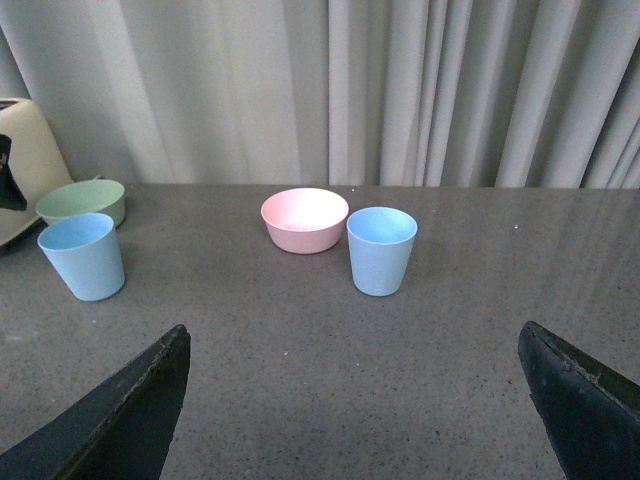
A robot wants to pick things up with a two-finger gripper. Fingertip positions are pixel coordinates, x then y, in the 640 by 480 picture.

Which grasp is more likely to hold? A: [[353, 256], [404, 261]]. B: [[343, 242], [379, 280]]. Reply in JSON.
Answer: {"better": "B", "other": "too_narrow"}

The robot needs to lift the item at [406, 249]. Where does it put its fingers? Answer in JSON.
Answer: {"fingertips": [[337, 256], [419, 265]]}

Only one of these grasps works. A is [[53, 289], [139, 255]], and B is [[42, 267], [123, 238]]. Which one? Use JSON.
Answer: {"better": "B", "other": "slips"}

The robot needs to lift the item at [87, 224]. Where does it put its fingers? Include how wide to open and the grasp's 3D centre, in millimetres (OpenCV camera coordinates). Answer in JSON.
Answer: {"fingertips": [[41, 266], [125, 240]], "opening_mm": 90, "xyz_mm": [-273, 10, 460]}

